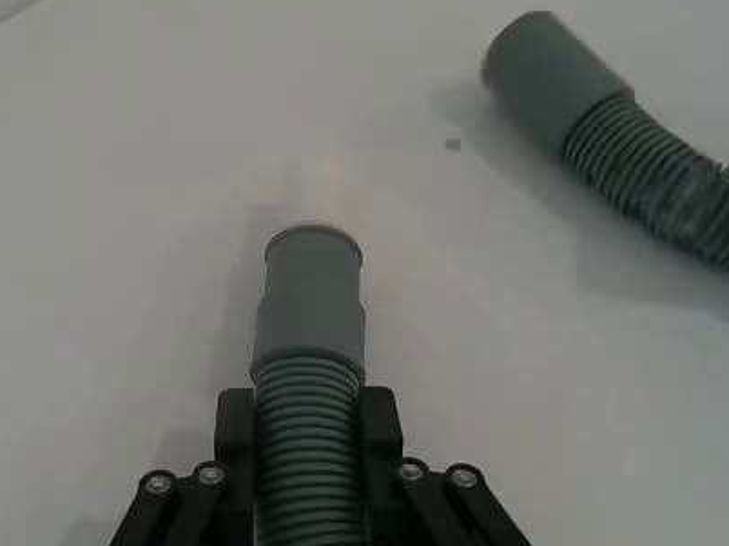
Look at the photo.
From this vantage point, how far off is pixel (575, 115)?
Estimated at 20.3 cm.

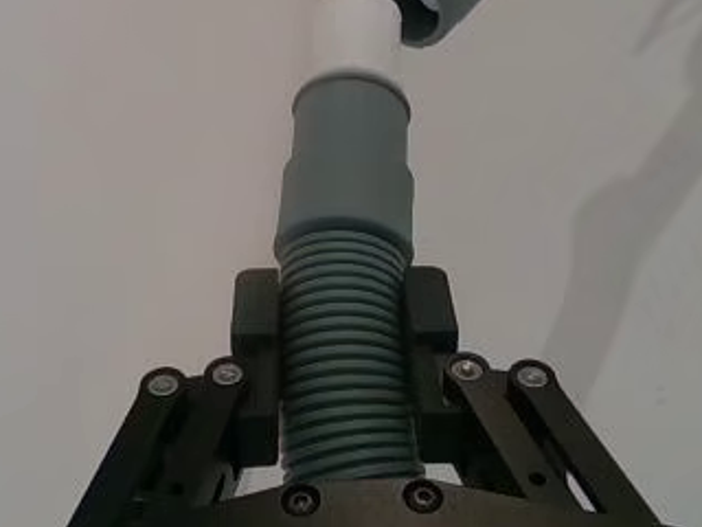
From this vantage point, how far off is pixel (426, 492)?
Estimated at 12.0 cm.

